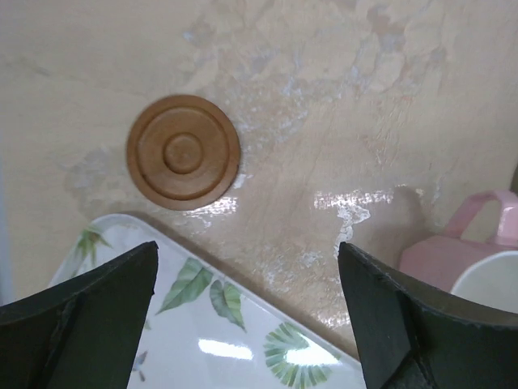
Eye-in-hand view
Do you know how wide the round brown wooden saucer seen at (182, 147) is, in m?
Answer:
0.109 metres
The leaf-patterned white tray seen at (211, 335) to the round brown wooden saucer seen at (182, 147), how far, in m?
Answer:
0.185 metres
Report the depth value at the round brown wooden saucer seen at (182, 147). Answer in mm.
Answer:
302 millimetres
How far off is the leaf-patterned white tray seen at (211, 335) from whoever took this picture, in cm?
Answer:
30.7 centimetres
